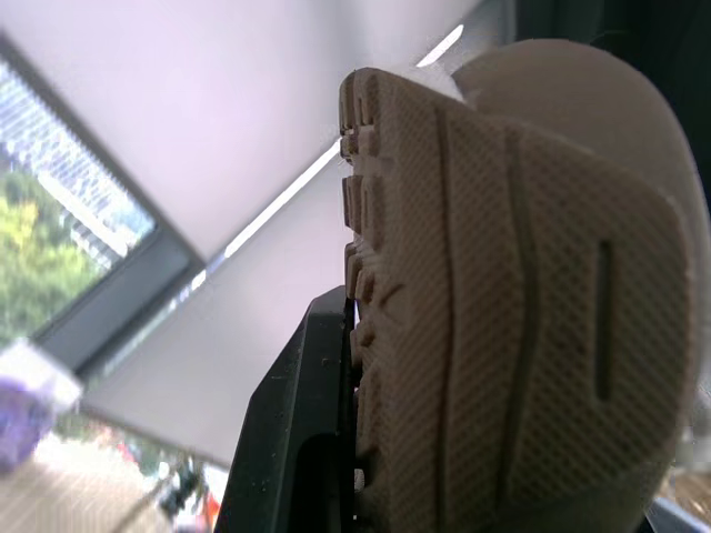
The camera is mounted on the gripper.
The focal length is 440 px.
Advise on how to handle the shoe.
Hold it firmly but gently by its sides so it doesn't slip or get crushed.
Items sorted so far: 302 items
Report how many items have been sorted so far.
302 items
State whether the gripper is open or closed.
It can't be told for certain, because the brown object close to the camera hides most of the gripper.
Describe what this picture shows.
A brown textured shoe sole fills much of the view next to a black gripper part, with pale panels, a window with greenery outside, and a blurry floor area in the background.
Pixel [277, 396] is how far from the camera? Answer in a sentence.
Pixel [277, 396] has a depth from the camera of 6.8 centimeters.
